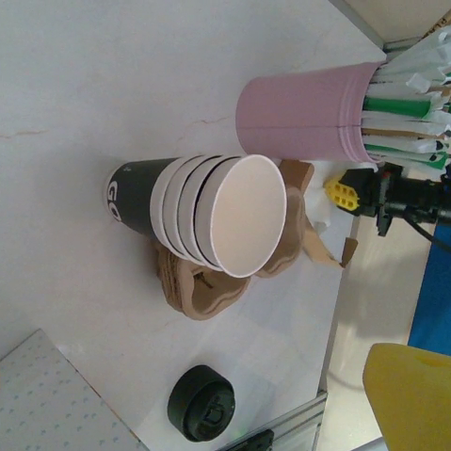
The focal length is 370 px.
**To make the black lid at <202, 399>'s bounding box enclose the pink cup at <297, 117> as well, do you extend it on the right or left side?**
right

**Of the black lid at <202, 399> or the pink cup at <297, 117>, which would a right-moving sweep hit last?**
the pink cup

